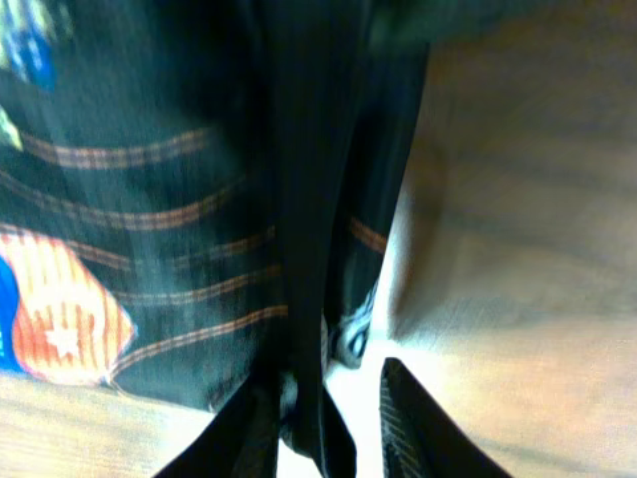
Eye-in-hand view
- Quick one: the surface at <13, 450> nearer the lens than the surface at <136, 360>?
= No.
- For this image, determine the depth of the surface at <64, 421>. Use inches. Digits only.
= 5.3
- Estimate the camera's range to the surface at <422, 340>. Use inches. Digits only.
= 4.0
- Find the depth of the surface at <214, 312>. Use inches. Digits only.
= 4.1
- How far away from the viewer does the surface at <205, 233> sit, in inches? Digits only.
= 3.7
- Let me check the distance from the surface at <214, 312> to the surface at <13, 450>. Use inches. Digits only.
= 4.1
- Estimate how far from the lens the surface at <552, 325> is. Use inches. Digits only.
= 3.8
